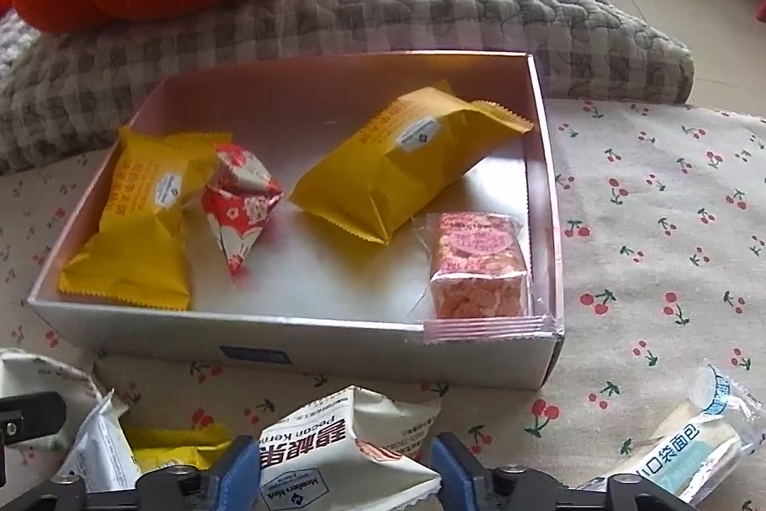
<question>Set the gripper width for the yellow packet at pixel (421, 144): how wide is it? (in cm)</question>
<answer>~5.1 centimetres</answer>
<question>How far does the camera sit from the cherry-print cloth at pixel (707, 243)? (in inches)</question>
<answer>~9.3 inches</answer>
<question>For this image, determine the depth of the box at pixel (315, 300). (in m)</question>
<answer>~0.261 metres</answer>
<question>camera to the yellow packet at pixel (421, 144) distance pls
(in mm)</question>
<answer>~248 millimetres</answer>
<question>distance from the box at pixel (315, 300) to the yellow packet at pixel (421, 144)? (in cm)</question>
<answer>~9.4 centimetres</answer>
